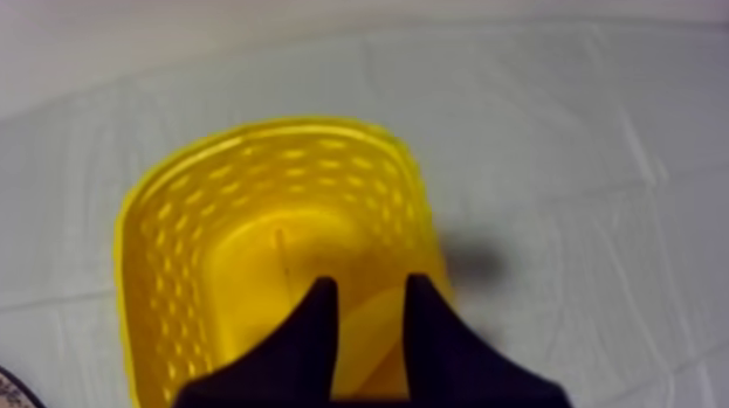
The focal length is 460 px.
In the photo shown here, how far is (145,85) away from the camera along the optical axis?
385mm

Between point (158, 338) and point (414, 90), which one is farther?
point (414, 90)

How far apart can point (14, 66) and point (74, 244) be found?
193 millimetres

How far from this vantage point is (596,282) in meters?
0.337

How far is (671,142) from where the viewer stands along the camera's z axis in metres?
0.386

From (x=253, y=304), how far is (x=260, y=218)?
0.066m

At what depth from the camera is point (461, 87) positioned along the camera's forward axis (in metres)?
0.392

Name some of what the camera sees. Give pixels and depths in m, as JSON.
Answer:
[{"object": "yellow basket", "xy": [276, 129], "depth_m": 0.263}]

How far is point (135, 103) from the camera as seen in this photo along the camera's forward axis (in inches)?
14.93

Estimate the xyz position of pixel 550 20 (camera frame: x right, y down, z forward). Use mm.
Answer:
(196, -198, 428)

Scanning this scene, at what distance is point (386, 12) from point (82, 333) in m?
0.393

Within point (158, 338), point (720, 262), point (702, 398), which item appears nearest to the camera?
point (158, 338)

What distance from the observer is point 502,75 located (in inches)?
15.71

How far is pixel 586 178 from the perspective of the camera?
14.47 inches

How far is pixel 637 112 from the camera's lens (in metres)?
0.395

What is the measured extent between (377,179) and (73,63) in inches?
12.67

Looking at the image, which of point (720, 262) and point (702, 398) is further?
point (720, 262)

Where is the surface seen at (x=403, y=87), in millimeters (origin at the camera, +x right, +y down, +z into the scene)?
(33, -103, 391)
